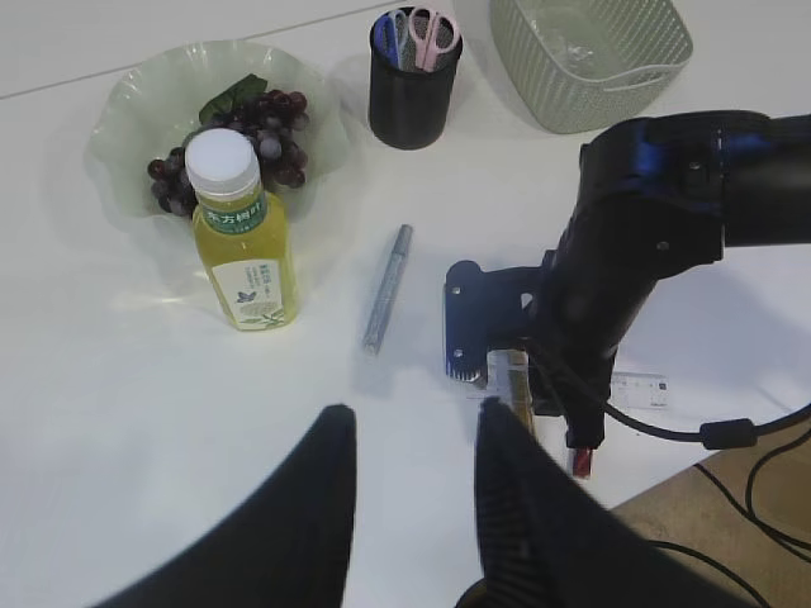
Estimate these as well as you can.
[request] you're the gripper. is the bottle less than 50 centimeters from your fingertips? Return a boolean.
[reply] True
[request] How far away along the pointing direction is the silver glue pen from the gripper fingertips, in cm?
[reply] Looks like 40.6 centimeters.
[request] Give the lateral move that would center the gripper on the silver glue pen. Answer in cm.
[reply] 2.2 centimeters to the left, more or less.
